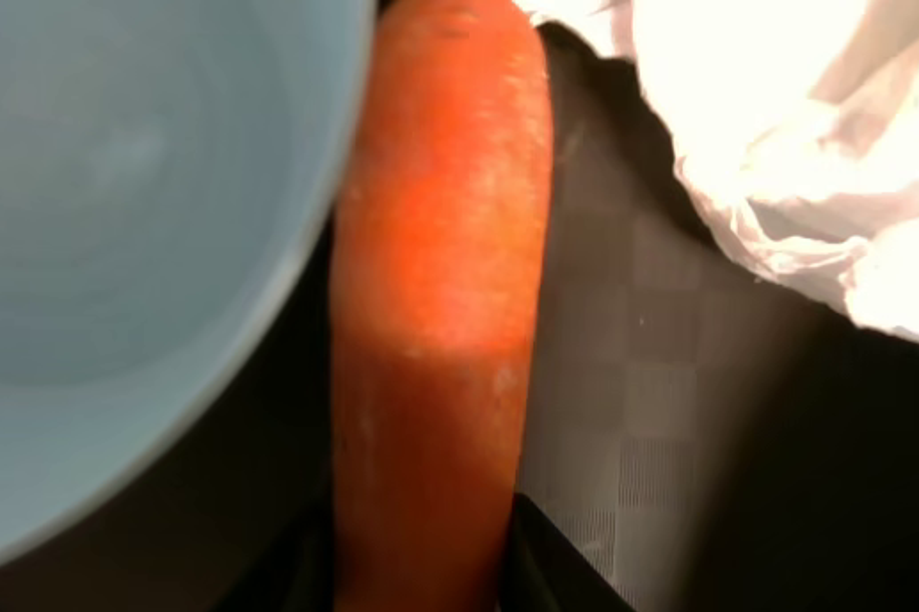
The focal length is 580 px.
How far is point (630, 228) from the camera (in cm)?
9.8
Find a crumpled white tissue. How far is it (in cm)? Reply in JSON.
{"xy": [806, 144], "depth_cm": 8.1}
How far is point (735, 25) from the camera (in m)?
0.084
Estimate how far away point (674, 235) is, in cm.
9.8
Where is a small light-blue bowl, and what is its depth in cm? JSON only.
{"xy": [39, 249], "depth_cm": 9.9}
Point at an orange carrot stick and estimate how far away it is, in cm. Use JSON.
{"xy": [439, 305], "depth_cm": 7.2}
